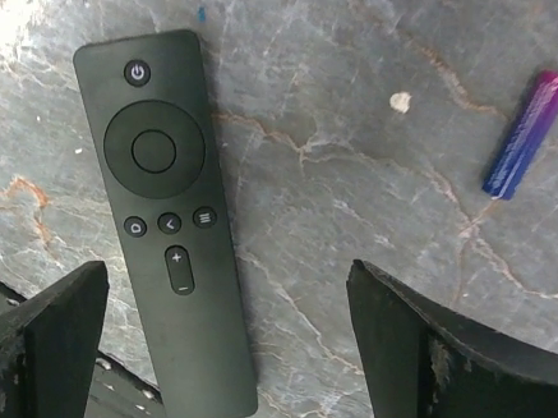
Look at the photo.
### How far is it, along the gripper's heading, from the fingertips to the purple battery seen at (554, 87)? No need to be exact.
2 inches

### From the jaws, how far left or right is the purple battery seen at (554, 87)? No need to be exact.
4 inches right

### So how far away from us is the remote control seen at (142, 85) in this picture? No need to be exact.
6 inches

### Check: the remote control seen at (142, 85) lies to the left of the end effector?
Yes

